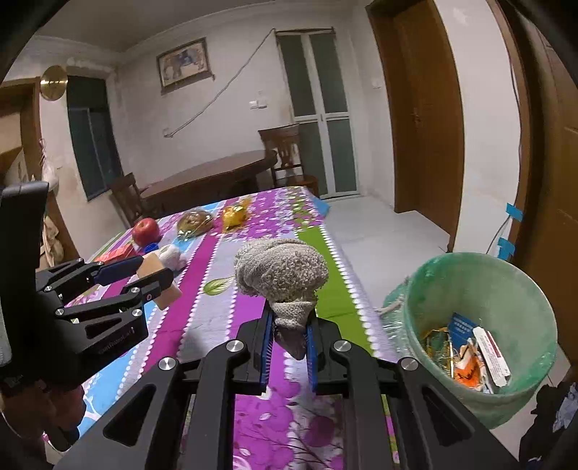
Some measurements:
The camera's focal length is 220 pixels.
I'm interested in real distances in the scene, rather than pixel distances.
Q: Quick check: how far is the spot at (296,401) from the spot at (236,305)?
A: 14.4 cm
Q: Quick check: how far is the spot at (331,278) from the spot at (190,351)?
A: 19.1 cm
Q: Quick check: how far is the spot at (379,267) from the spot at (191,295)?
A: 134.4 cm
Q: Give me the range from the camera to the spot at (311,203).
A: 53.1 cm
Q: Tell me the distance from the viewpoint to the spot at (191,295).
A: 29.1 cm
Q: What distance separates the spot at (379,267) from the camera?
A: 140.7 cm
